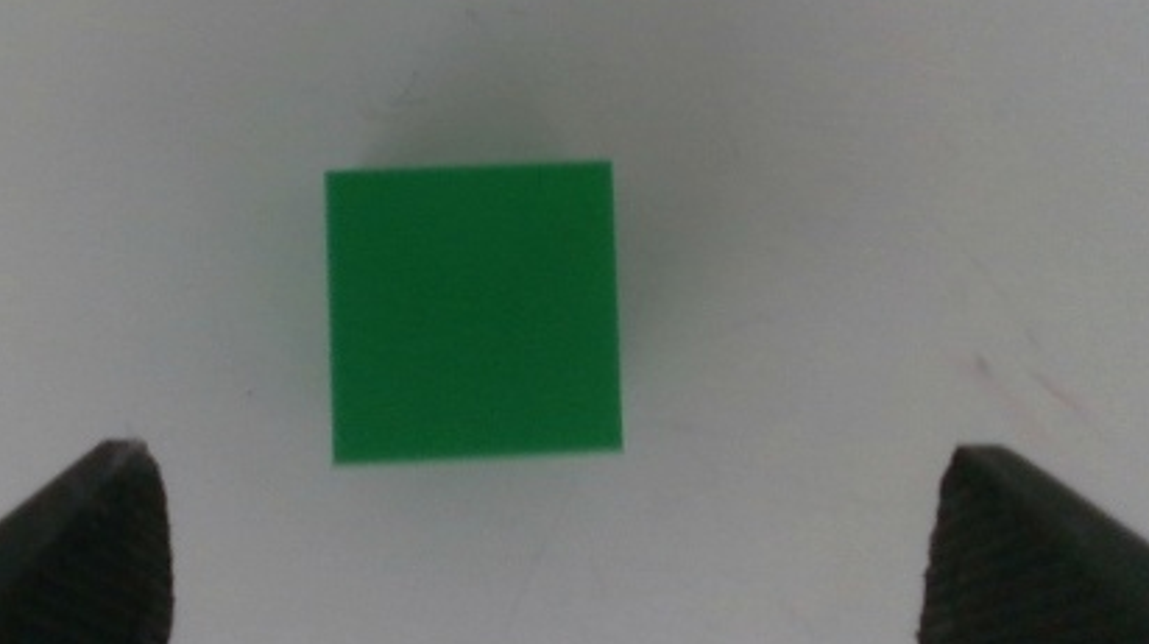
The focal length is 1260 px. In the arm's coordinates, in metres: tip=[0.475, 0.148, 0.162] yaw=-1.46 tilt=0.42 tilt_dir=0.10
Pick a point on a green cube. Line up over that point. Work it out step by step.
Green cube: at (469, 243)
Going straight down, the gripper lands at: (513, 414)
Gap right in the picture ≈ -0.008 m
Gap up in the picture ≈ 0.030 m
Picture right, in the arm's axes = (cos(yaw), sin(yaw)) = (cos(-1.46), sin(-1.46)) = (0.111, -0.994)
Picture up, in the arm's axes = (-sin(yaw), cos(yaw)) = (0.994, 0.111)
Move = gap right × picture right + gap up × picture up = -0.008 × (0.111, -0.994) + 0.030 × (0.994, 0.111) = (0.029, 0.011) m
New position = tip + move = (0.475, 0.148) + (0.029, 0.011) = (0.504, 0.159) m
Distance to move = √(0.029² + 0.011²) = 0.031 m
Lined up before moving (within 0.02 m)? 0.031 ≥ 0.02, so no
